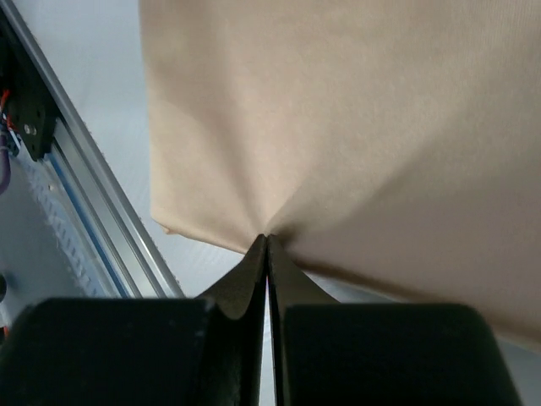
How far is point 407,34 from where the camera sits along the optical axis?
0.101 metres

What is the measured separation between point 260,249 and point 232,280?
0.030m

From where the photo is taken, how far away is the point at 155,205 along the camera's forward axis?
190 mm

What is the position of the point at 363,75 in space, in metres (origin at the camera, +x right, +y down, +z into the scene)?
(0.031, -0.044, 0.113)

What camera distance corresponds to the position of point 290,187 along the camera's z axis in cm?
14.0

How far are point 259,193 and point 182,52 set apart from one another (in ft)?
0.269

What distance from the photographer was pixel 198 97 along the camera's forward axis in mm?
163

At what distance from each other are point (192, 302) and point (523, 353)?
0.111 m

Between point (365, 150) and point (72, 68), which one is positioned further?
point (72, 68)

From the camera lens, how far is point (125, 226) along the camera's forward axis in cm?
23.9

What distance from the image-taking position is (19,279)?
453mm

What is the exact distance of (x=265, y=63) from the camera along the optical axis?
5.40 inches

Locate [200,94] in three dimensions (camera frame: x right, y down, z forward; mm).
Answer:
(-35, -53, 161)

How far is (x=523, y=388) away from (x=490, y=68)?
0.095 m

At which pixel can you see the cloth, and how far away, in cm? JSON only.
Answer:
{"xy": [338, 118], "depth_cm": 12.2}

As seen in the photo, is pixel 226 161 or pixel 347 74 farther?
pixel 226 161

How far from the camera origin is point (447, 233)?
105mm

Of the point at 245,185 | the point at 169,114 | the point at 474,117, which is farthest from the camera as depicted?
the point at 169,114
